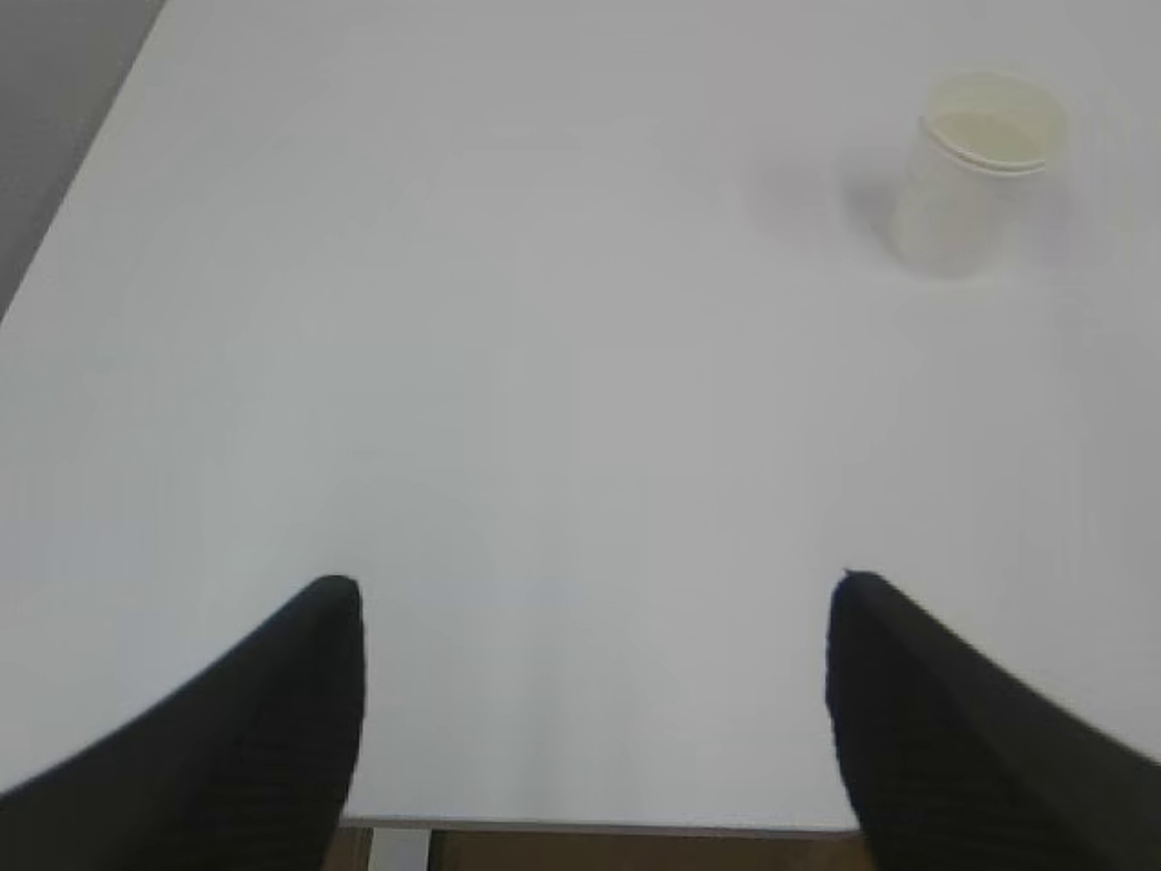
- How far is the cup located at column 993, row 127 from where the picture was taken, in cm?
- Approx. 44.8 centimeters.
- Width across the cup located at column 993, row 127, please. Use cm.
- Approx. 5.8 centimeters.
